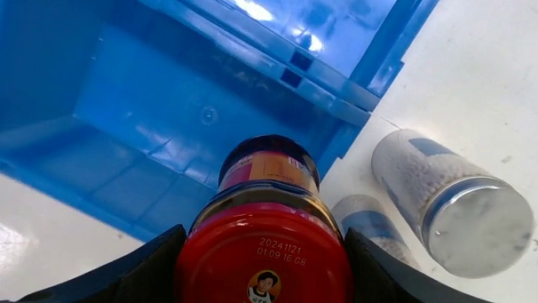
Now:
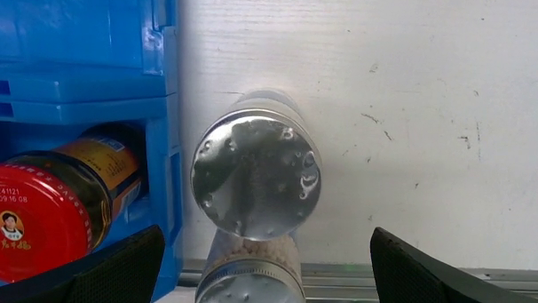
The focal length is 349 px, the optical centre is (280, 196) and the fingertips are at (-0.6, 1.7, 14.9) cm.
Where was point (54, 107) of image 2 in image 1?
[330, 96]
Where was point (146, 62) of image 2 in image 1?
[373, 82]
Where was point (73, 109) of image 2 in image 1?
[340, 104]
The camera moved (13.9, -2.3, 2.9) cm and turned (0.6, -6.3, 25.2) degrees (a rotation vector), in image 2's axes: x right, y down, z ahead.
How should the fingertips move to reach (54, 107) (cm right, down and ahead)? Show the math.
In image 1: (330, 96)
Lens distortion: small
Corrected for the turn = (330, 96) rotated by (-0.6, 6.3, -25.2) degrees = (321, 78)
Disparity in x = 321 − 54 = 267 px
Pixels from centre = 321 − 280 = 41 px
Depth = (focal length × move right − pixels from centre × move ahead) / disparity = (349 × 13.9 − 41 × 2.9) / 267 = (4851.1 − 118.9) / 267 = 4732.2 / 267 = 17.7 cm
Right of the camera = (x − centre x) × depth / focal length = (54 − 280) × 17.7 / 349 = -11.5 cm
Down from the camera = (y − centre y) × depth / focal length = (107 − 196) × 17.7 / 349 = -4.5 cm
Offset = (right, down, depth) − fingertips = (-11.5, -4.5, 17.7) − (-0.6, 1.7, 14.9) = (-10.9, -6.2, 2.8) cm
Would the fingertips close on that exact spot? no
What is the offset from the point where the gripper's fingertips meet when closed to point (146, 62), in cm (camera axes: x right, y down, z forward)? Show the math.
In image 1: (373, 82)
Lens distortion: small
Corrected for the turn = (373, 82) rotated by (-0.6, 6.3, -25.2) degrees = (355, 45)
Disparity in x = 355 − 146 = 209 px
Pixels from centre = 355 − 280 = 75 px
Depth = (focal length × move right − pixels from centre × move ahead) / disparity = (349 × 13.9 − 75 × 2.9) / 209 = (4851.1 − 217.5) / 209 = 4633.6 / 209 = 22.2 cm
Right of the camera ≈ -8.7 cm
Down from the camera ≈ -8.6 cm
Offset = (right, down, depth) − fingertips = (-8.7, -8.6, 22.2) − (-0.6, 1.7, 14.9) = (-8.1, -10.3, 7.3) cm
Would the fingertips close on that exact spot? no
